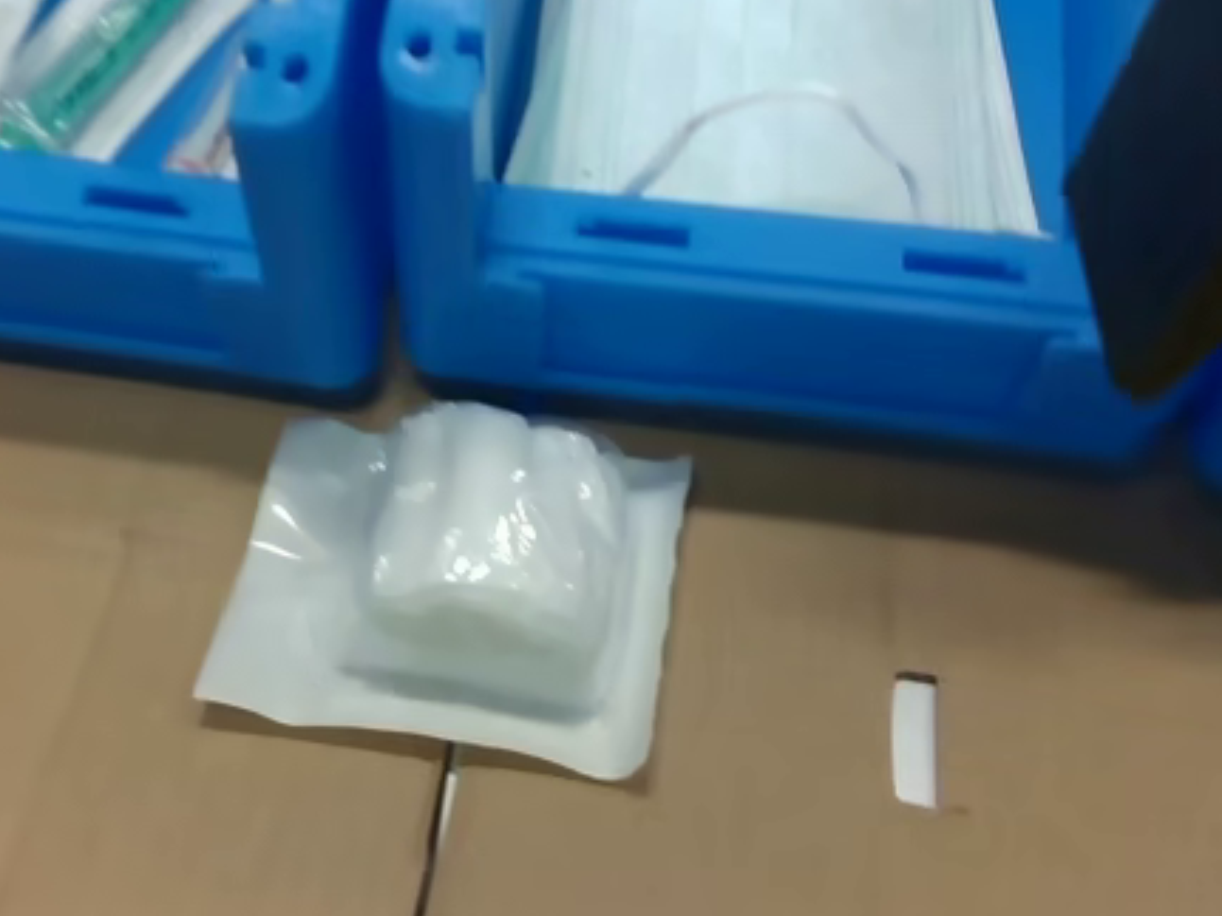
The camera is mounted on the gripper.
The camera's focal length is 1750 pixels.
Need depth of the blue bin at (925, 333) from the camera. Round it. Close to 32 centimetres.
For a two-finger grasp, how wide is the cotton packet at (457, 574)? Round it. 8 centimetres, roughly.
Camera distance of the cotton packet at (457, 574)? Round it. Its depth is about 31 centimetres.
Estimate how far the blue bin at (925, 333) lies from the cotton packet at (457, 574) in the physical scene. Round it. About 10 centimetres, straight-line.
